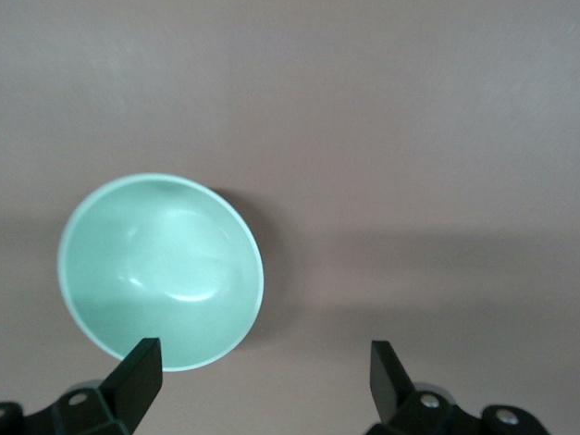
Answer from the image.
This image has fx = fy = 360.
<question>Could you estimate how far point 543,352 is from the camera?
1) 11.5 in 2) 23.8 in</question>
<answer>1</answer>
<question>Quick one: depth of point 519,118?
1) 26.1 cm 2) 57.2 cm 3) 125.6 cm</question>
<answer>1</answer>
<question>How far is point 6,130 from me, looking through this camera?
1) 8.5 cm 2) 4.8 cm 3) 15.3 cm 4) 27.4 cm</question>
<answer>4</answer>
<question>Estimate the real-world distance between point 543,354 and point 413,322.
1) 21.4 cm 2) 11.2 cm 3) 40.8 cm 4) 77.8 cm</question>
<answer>2</answer>
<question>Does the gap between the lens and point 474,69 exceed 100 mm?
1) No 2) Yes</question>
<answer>2</answer>
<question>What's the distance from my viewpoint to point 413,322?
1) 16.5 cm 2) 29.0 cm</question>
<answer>2</answer>
